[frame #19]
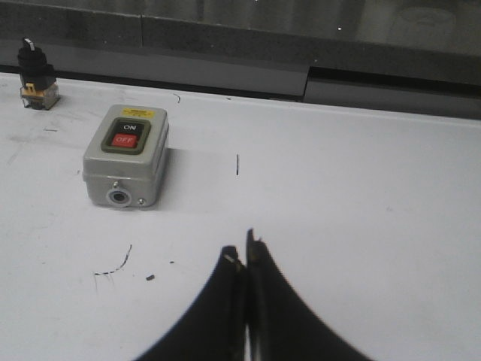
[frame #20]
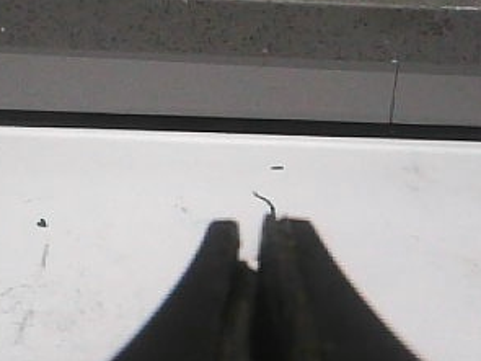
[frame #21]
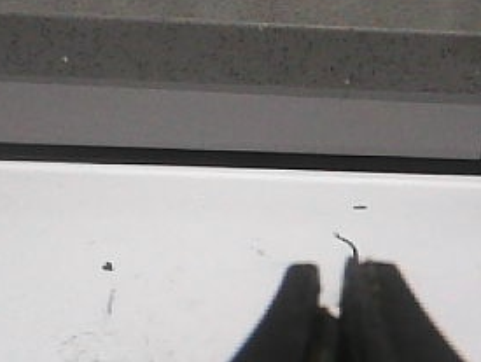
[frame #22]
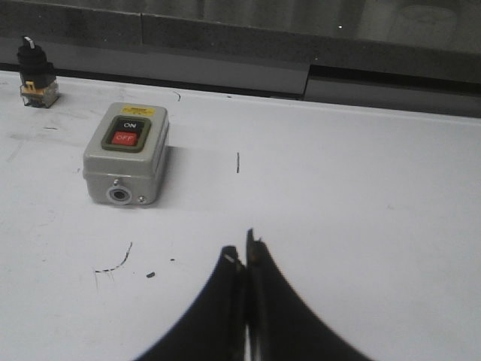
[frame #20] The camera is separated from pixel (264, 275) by 4.4 inches.
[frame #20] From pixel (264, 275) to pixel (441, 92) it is 17.3 inches.
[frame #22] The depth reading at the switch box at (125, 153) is 11.8 inches.
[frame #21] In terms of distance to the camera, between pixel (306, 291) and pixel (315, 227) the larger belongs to pixel (315, 227).
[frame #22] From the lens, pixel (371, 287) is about 11.2 inches away.
